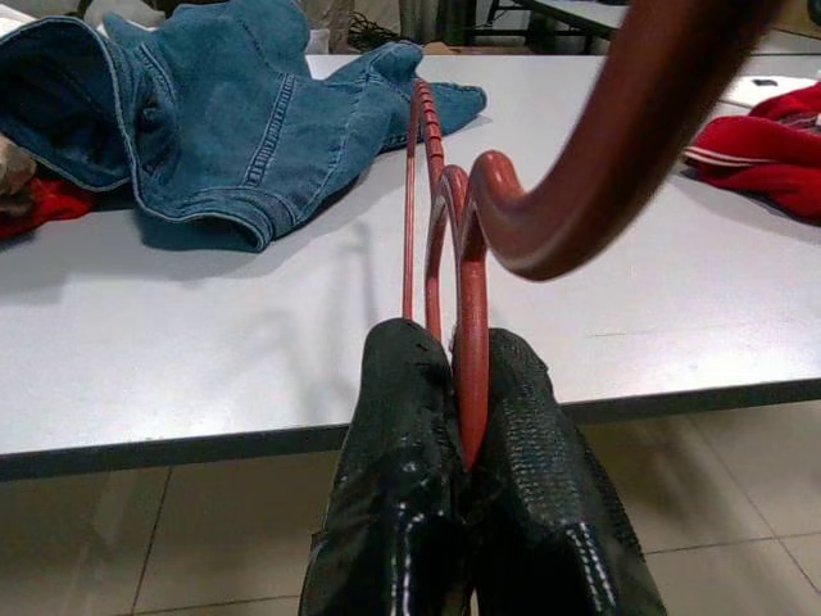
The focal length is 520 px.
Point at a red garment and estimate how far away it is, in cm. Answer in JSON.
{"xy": [58, 199], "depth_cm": 30.4}
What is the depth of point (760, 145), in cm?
37.7
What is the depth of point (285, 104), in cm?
38.0
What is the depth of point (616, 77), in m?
0.055
